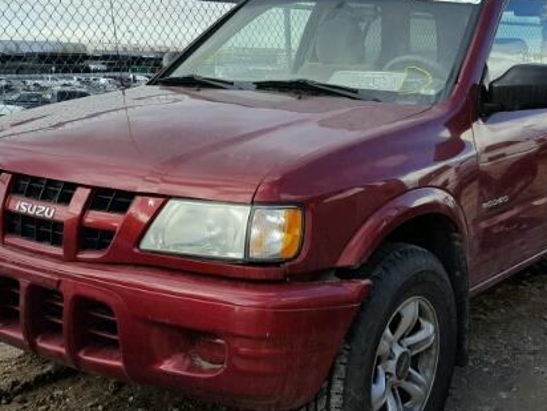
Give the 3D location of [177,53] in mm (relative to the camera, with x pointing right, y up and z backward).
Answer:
(-527, 830, -4223)

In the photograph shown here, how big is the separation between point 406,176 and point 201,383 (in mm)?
983

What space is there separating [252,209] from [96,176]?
0.54 m

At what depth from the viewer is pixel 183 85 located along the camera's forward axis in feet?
12.2

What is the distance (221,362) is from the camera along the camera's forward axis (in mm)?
2312

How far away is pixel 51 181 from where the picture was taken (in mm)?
2556

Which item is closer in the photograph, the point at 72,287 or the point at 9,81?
the point at 72,287

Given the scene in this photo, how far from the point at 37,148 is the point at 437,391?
170cm

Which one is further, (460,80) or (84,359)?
(460,80)

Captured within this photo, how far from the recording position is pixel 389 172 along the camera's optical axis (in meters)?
2.59

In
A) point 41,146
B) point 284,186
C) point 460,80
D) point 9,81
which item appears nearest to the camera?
point 284,186

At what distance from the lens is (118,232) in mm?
2359

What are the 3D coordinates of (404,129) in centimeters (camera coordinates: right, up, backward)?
(47, 27, -275)

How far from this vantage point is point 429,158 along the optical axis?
280cm

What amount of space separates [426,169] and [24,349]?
151 cm

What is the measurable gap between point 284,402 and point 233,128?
937 mm

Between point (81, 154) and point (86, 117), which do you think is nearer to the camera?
point (81, 154)

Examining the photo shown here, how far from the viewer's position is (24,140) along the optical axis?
2.77 metres

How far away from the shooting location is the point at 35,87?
6.09 meters

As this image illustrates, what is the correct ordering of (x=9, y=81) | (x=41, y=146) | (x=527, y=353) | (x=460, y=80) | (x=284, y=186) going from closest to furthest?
(x=284, y=186)
(x=41, y=146)
(x=460, y=80)
(x=527, y=353)
(x=9, y=81)

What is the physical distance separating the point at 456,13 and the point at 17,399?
258cm

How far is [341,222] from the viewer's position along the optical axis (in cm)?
239

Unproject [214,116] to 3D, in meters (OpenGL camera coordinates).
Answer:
(-0.22, 0.33, -2.88)
